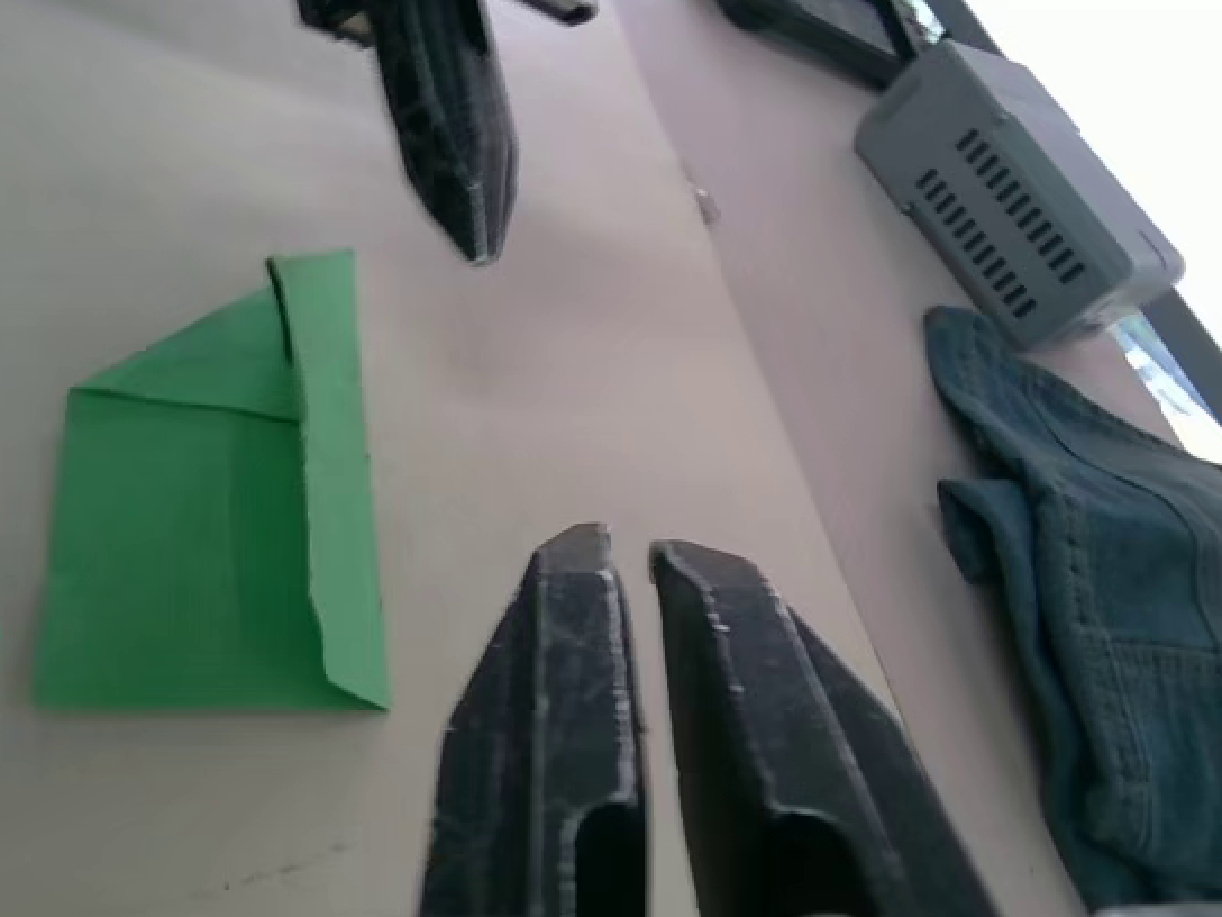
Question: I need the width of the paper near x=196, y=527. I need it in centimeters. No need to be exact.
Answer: 7 cm.

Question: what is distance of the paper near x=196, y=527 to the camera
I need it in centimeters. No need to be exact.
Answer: 19 cm.

